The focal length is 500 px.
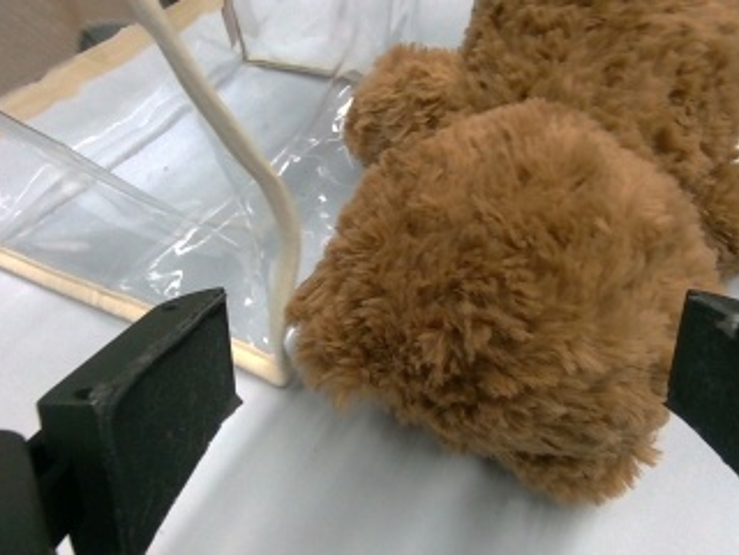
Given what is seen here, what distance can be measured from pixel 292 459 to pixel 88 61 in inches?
15.33

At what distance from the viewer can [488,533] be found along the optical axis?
7.37 inches

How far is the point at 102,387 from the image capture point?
0.065 metres

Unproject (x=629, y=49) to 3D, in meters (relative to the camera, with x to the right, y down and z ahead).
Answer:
(0.083, -0.073, 0.153)

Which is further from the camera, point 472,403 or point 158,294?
point 158,294

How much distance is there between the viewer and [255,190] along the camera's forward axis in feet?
1.042

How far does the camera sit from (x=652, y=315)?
13.0 cm

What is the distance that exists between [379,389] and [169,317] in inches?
3.64

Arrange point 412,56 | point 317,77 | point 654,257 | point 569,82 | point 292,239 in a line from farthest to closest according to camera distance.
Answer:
point 317,77 → point 412,56 → point 292,239 → point 569,82 → point 654,257

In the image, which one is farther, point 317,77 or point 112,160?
point 317,77

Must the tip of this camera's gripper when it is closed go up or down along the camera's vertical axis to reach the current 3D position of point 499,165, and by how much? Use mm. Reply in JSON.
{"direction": "up", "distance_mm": 39}

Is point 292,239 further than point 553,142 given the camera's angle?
Yes

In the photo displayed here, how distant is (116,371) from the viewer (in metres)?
0.069

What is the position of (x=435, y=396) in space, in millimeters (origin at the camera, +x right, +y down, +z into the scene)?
(19, 34, 144)

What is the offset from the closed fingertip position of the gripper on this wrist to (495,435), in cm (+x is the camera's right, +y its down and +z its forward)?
(1.8, 3.8, 3.0)

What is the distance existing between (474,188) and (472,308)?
34 mm

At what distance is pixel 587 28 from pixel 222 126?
120 mm

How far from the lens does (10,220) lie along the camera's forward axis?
313mm

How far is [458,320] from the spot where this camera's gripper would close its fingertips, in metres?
0.022

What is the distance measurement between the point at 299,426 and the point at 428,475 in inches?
2.33

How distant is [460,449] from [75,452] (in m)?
0.127

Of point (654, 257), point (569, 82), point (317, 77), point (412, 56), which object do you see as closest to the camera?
point (654, 257)

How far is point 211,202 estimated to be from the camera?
31.3cm

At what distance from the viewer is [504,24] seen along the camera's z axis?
0.175 m

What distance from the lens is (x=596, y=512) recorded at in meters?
0.188

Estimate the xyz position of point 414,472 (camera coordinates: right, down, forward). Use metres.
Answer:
(0.019, 0.080, 0.203)

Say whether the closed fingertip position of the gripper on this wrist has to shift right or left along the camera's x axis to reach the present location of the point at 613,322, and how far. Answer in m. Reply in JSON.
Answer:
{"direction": "right", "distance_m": 0.045}
